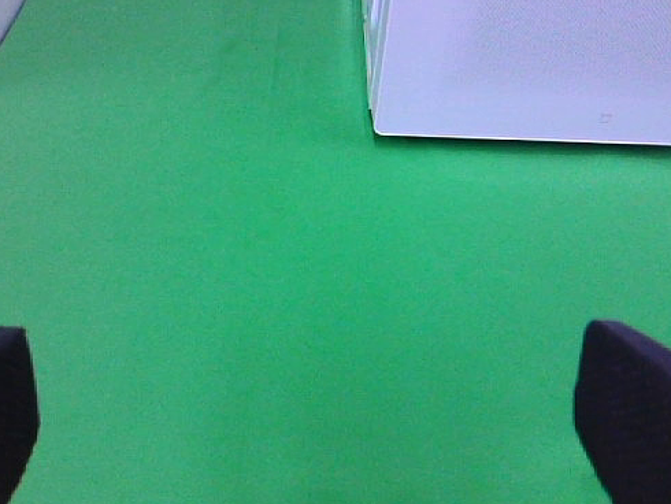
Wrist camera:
Along the camera's viewing axis, the spot at (211,195) is 0.500 m out.
The distance from the camera to the spot at (307,471) is 0.379 m.
distance from the spot at (637,252) to the spot at (467,249) is roughly 0.118 m
Judging by eye, the spot at (493,45) is 0.465 m from the camera.
The range from the camera to the spot at (317,139) is 0.542 m.
The image puts the spot at (467,249) at a depth of 0.479 m.
From where the picture was taken, the spot at (637,252) is about 0.485 m away.
